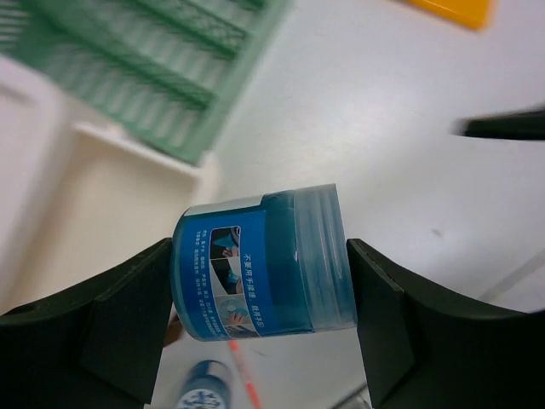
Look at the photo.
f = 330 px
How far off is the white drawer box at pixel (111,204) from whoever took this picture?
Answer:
approx. 27.9 cm
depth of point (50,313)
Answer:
approx. 6.9 cm
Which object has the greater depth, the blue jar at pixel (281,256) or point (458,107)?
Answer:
point (458,107)
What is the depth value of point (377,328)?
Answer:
approx. 10.4 cm
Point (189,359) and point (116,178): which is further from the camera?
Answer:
point (189,359)
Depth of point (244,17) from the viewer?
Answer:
approx. 46.1 cm
